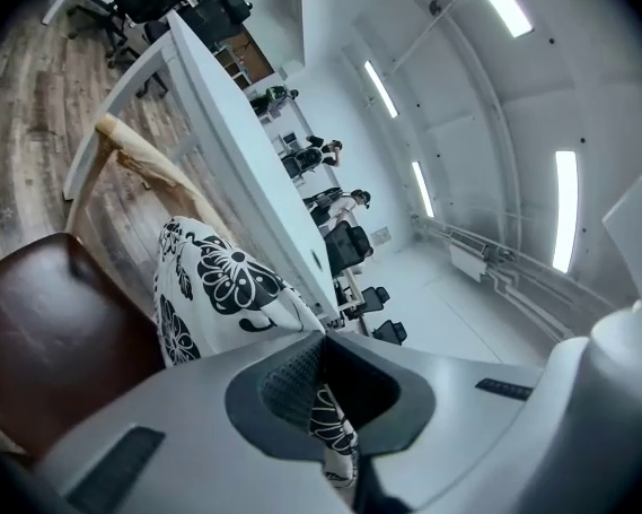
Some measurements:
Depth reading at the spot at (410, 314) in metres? about 2.81 m
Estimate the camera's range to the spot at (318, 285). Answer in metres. about 0.38 m
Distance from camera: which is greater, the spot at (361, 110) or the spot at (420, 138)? the spot at (361, 110)
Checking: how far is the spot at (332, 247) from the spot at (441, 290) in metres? about 2.50 m
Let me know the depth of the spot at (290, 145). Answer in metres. about 2.83 m
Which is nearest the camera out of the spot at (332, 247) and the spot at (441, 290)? the spot at (332, 247)
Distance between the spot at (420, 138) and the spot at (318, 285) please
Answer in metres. about 3.87 m
